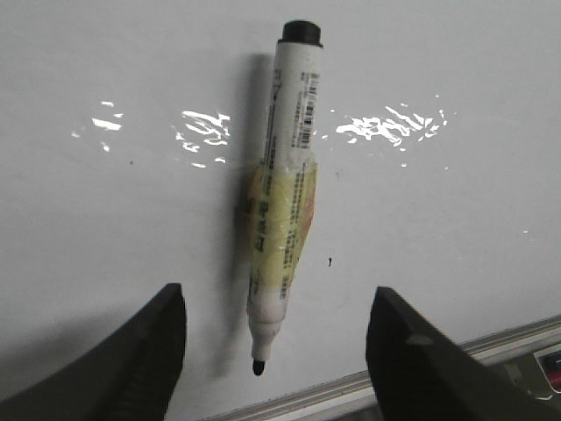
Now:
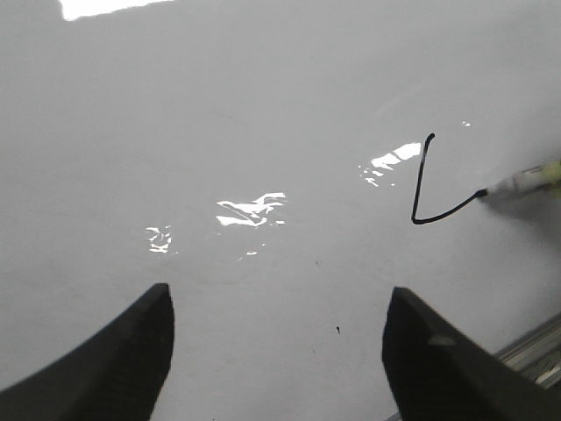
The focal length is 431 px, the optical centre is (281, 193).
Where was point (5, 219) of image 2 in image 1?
out of view
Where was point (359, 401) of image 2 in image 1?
[322, 347]
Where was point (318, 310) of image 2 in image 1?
[318, 230]
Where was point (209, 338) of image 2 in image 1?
[177, 218]
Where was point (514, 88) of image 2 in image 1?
out of view
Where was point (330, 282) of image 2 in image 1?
[343, 204]
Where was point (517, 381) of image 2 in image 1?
on the gripper
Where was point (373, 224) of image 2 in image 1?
[414, 154]
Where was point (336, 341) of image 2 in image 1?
[322, 273]
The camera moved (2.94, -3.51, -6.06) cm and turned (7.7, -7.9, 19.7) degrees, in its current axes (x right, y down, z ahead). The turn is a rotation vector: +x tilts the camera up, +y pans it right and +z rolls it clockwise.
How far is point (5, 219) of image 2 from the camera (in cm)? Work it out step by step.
In image 1: out of view, so can't triangulate
Estimated depth ≈ 19.4 cm
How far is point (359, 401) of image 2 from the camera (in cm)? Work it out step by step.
In image 1: (322, 347)
Lens distortion: small
With the camera's turn undone = (322, 347) rotated by (-7.7, 7.9, -19.7) degrees = (451, 385)
Disparity in x = 451 - 359 = 92 px
Pixels from centre = 451 - 281 = 170 px
Depth = (focal length × move right - pixels from centre × move ahead) / disparity = (431 × 2.94 - 170 × (-6.06)) / 92 = (1267.14 - (-1030.2)) / 92 = 2297.34 / 92 = 25.0 cm
